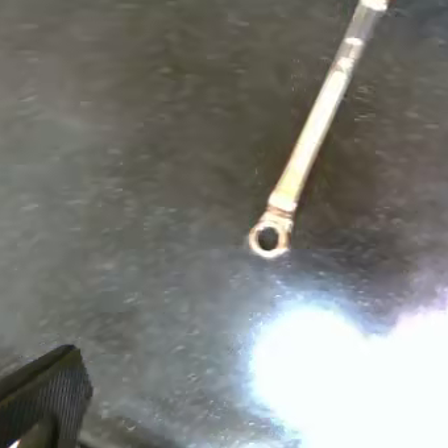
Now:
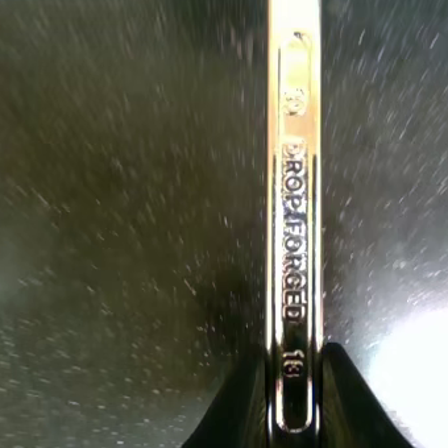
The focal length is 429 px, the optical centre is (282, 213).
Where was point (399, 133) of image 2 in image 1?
[440, 55]
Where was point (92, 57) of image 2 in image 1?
out of view
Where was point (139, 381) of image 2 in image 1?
[253, 134]
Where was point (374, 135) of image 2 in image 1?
[426, 51]
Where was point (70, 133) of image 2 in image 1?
[266, 0]
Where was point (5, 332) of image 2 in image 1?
[199, 87]
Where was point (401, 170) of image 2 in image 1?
[432, 75]
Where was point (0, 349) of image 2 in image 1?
[193, 95]
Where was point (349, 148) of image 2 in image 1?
[409, 53]
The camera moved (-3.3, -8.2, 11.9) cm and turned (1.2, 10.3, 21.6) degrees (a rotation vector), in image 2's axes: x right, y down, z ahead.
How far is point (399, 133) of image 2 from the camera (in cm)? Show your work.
Match in image 1: (440, 55)
Lens distortion: small
Without the rotation = (440, 55) rotated by (-1.2, -10.3, -21.6) degrees = (294, 39)
Shift in x = 294 - 399 = -105 px
Pixels from centre = 294 - 282 = 12 px
Depth = (focal length * move right - pixels from centre * move ahead) / shift = (429 * (-3.3) - 12 * 11.9) / (-105) = (-1415.7 - 142.8) / (-105) = -1558.5 / (-105) = 14.8 cm
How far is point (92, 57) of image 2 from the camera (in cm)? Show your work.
Match in image 1: out of view, so can't triangulate
Depth ~ 15.1 cm
